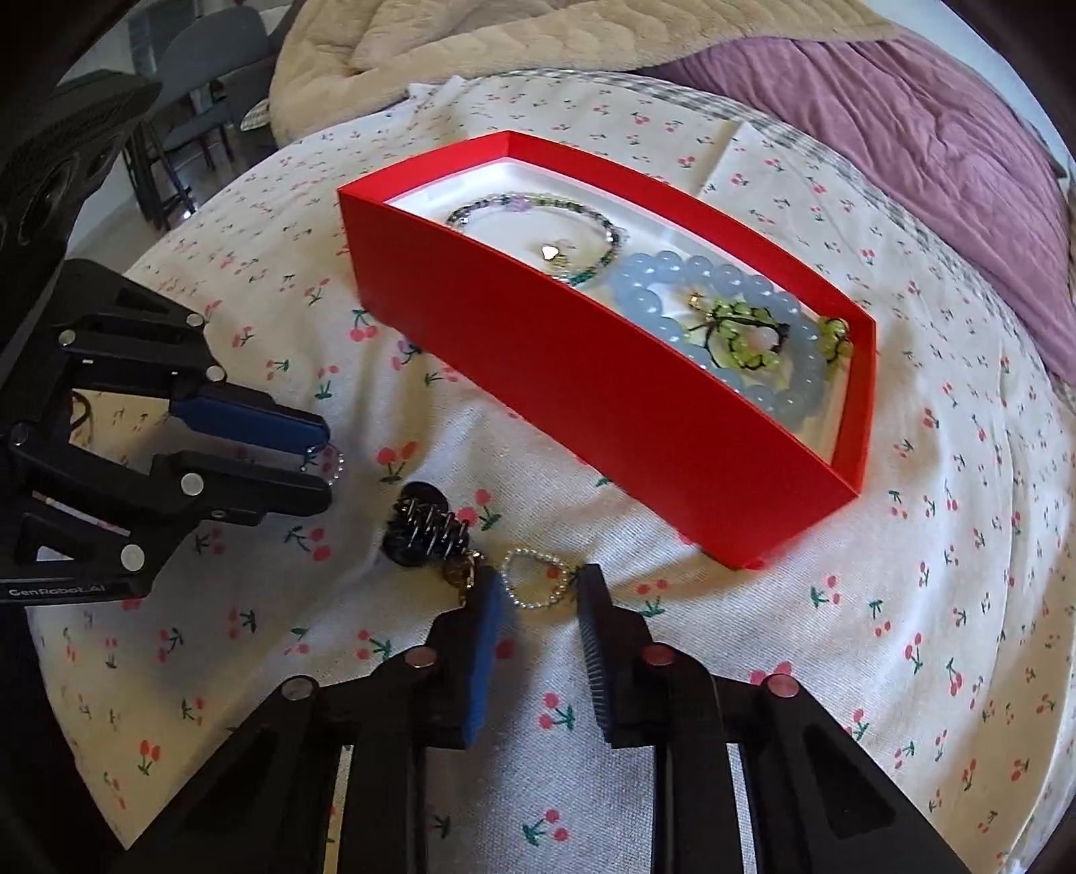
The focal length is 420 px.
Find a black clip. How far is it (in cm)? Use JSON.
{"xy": [424, 532], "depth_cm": 10.9}
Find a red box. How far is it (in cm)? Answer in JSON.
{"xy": [592, 377], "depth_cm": 10.1}
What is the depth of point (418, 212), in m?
0.13
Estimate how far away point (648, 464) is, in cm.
11.1
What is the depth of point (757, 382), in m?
0.11
